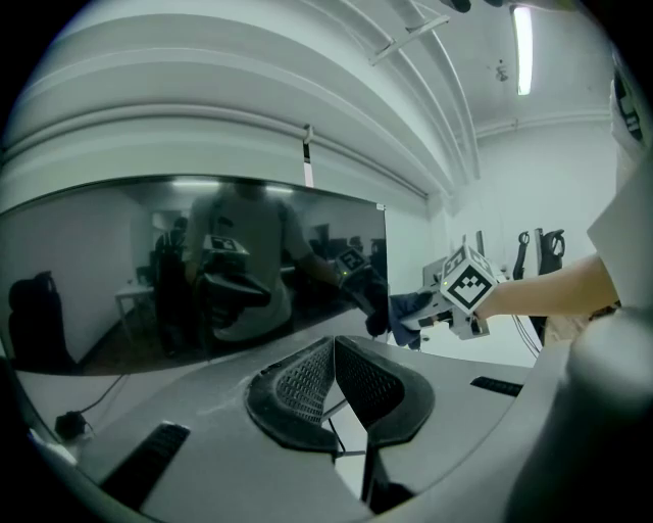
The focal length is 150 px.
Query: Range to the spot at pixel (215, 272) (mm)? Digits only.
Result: 119
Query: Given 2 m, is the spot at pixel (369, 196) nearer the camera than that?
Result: yes
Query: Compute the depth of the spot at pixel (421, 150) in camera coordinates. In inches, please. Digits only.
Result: 43.9
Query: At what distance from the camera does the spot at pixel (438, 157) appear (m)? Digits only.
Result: 1.304
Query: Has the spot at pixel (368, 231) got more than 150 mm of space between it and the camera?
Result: yes
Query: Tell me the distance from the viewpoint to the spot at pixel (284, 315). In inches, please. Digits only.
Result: 6.3
